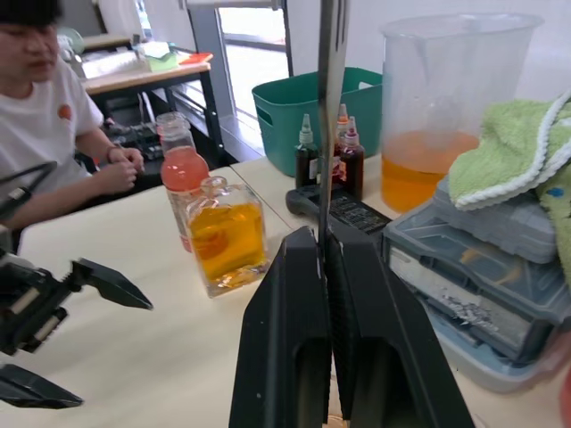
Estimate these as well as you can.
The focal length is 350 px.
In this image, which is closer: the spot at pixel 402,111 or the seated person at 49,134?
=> the spot at pixel 402,111
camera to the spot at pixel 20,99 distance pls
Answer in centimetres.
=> 88.7 centimetres
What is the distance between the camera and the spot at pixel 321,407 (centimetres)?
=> 6.3 centimetres
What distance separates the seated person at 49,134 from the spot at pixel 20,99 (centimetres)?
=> 11.1 centimetres
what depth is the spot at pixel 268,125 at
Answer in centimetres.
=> 64.8 centimetres
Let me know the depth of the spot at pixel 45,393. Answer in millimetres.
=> 231 millimetres
